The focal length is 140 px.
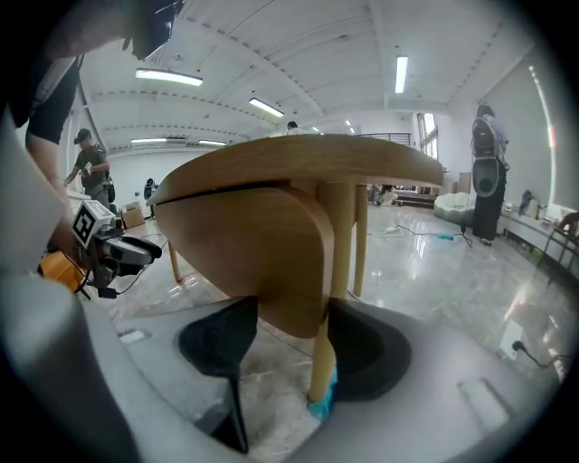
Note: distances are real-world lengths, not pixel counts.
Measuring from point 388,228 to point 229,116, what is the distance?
5036mm

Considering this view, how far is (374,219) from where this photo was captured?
5.663ft

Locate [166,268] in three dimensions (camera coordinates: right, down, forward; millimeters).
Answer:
(-896, 272, 761)

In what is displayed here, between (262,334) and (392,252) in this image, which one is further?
(392,252)

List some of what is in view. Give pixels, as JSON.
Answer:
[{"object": "leg", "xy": [336, 235]}]

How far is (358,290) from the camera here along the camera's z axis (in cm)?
50.7

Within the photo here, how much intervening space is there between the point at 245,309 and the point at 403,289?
719mm

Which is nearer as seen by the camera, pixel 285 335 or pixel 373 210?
pixel 285 335

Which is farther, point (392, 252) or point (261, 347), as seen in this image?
point (392, 252)

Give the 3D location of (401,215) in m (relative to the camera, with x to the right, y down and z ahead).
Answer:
(1.810, -0.241, 1.872)

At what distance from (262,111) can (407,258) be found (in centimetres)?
501.4

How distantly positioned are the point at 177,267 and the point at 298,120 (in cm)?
536.3

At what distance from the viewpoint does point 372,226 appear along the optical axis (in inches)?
55.92

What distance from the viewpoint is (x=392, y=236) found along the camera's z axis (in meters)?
1.102

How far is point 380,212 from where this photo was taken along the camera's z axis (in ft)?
6.844

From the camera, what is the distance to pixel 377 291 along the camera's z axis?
1.695ft

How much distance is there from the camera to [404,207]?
100.69 inches

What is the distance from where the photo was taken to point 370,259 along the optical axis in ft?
2.573
